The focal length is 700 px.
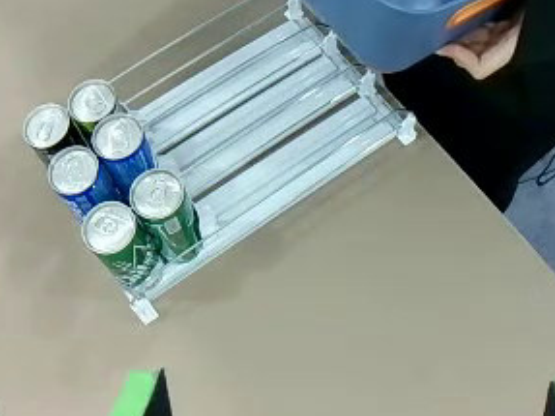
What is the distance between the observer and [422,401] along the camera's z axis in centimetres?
68.7

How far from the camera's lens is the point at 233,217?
77.6 centimetres

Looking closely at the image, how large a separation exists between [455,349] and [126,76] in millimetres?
518

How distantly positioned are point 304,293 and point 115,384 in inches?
8.91

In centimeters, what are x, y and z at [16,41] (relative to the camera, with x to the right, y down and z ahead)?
(-36.5, -22.7, 90.3)

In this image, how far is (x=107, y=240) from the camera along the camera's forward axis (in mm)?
628

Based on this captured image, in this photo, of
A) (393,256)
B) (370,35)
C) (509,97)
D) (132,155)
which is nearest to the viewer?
(370,35)

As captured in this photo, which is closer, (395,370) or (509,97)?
(395,370)

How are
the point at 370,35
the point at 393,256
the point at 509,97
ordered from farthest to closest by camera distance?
the point at 509,97 → the point at 393,256 → the point at 370,35

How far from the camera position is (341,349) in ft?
2.344

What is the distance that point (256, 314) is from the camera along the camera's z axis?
28.95 inches

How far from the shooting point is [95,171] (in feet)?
2.142

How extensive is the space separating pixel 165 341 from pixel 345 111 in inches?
13.37

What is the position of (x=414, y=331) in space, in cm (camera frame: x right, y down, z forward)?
(14.3, 13.1, 71.6)

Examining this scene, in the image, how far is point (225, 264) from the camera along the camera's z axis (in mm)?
759

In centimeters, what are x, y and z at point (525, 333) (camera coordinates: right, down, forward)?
(26.3, 13.6, 70.6)

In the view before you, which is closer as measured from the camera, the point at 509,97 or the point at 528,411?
the point at 528,411

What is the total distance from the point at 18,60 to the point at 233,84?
12.01 inches

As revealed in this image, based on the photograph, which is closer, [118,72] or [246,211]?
[246,211]

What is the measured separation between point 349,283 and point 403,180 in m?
0.137

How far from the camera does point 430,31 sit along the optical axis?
522 mm

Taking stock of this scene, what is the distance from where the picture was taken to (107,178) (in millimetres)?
681

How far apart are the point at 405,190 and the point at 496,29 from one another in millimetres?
255
